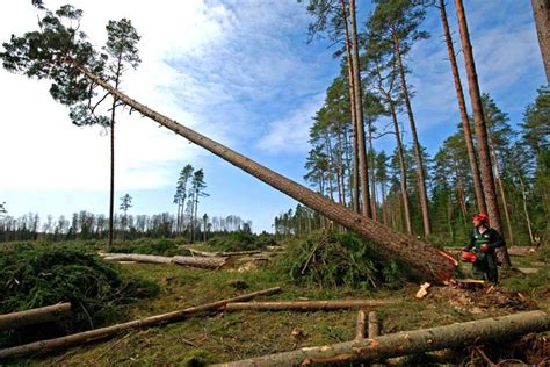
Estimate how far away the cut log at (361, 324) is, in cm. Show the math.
Opposite edges: (361, 310), (360, 339)
Real span ≈ 36.0 cm
Apparent span = √((361 - 360)² + (339 - 310)²) = 29 px
Focal length ≈ 280 px
Depth = focal length · real span / apparent span = 280 · 36.0 / 29 = 347.6 cm
